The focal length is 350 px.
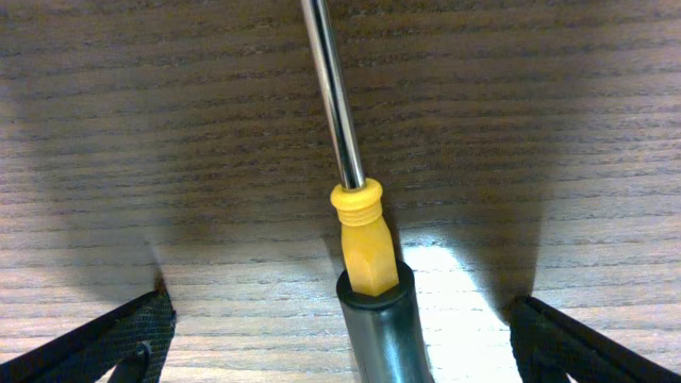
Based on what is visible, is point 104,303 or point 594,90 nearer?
point 594,90

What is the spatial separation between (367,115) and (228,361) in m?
0.087

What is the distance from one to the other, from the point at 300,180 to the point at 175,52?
3.6cm

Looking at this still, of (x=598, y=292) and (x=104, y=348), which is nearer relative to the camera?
(x=104, y=348)

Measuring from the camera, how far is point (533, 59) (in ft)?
0.220

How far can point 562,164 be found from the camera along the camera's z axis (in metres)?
0.077

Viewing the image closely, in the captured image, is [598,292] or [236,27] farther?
[598,292]

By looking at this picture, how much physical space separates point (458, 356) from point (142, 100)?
10.9 centimetres

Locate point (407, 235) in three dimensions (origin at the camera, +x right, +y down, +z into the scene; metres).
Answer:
(0.016, 0.011, 0.085)

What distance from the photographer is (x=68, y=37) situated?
0.218ft

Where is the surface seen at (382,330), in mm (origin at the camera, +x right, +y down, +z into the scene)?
(9, 30, 76)

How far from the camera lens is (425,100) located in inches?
2.79

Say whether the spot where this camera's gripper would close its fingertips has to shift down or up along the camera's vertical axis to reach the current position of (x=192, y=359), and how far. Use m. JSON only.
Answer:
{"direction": "down", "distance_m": 0.018}

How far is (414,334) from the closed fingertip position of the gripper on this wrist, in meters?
0.023

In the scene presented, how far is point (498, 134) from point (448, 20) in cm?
2.6

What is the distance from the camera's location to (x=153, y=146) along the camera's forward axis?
0.076 meters

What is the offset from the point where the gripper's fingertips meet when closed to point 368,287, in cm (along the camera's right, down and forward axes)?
(0.6, -1.3, -2.2)

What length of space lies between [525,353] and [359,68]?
81 millimetres

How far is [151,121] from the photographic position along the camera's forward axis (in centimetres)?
7.4

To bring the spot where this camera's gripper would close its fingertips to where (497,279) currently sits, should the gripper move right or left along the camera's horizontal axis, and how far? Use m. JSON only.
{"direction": "right", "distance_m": 0.042}

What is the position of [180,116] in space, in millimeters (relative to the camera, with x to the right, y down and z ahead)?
(-34, -16, 73)

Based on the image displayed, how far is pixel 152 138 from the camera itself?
2.96 inches

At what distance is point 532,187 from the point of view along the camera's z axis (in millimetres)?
79

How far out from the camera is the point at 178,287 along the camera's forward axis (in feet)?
0.308

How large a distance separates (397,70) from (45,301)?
114 millimetres
